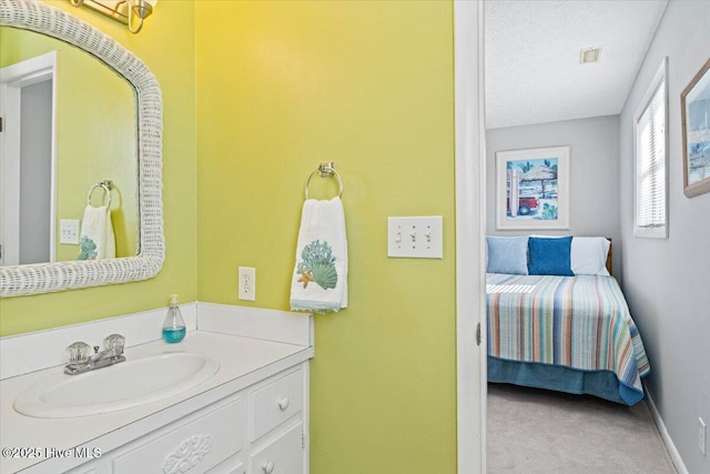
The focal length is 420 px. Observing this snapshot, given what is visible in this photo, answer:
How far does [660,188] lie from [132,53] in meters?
3.01

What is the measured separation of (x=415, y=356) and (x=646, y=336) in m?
2.72

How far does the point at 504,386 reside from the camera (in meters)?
3.30

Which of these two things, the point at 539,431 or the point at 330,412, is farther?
the point at 539,431

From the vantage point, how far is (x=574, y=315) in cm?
283

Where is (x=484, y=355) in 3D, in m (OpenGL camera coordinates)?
(0.36, -0.33, -1.17)

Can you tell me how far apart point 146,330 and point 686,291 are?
2.37m

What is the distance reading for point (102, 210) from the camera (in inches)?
51.3

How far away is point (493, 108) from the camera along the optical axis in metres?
4.45

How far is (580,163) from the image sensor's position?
4.86 meters

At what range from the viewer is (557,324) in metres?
2.88

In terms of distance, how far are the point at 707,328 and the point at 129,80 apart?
2357 millimetres

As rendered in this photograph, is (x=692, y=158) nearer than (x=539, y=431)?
Yes

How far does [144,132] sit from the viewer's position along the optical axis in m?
1.40

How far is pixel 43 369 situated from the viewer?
44.5 inches

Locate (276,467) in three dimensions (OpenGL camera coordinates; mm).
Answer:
(-227, -669, -1231)

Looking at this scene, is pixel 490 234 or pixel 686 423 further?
pixel 490 234

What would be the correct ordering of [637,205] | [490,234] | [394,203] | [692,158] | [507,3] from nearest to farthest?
[394,203], [692,158], [507,3], [637,205], [490,234]

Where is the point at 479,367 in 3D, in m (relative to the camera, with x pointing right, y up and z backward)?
(0.34, -0.36, -1.16)

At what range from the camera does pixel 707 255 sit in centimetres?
172

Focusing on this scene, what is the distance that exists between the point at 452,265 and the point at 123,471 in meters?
0.89

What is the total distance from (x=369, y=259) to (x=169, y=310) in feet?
2.36

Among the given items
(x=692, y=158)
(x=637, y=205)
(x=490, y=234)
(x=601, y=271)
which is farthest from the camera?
(x=490, y=234)
